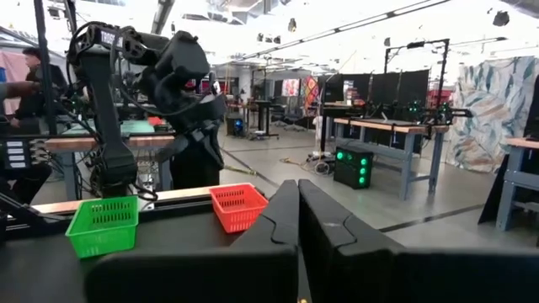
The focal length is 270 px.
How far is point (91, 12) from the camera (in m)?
4.150
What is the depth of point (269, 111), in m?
5.527
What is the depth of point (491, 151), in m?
3.679
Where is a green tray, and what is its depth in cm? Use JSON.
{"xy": [102, 231], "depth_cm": 48.3}
